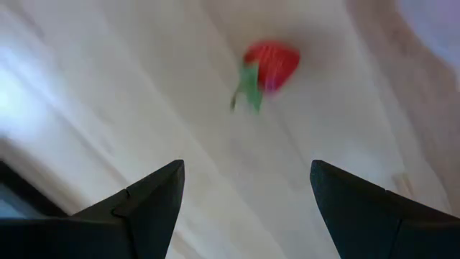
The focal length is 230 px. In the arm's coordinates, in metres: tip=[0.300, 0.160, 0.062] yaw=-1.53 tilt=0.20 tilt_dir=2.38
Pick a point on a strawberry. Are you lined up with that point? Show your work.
Strawberry: at (270, 57)
Going straight down, the gripper lands at: (260, 112)
Gap right in the picture ≈ 0.005 m
Gap up in the picture ≈ 0.042 m
Picture right, in the arm's axes = (cos(yaw), sin(yaw)) = (cos(-1.53), sin(-1.53)) = (0.041, -0.999)
Picture up, in the arm's axes = (-sin(yaw), cos(yaw)) = (0.999, 0.041)
Move = gap right * picture right + gap up * picture up = 0.005 * (0.041, -0.999) + 0.042 * (0.999, 0.041) = (0.042, -0.003) m
New position = tip + move = (0.300, 0.160) + (0.042, -0.003) = (0.342, 0.157) m
Length of the move = sqrt(0.042^2 + (-0.003)^2) = 0.042 m
Lined up (within 0.02 m)? 0.042 >= 0.02, so no
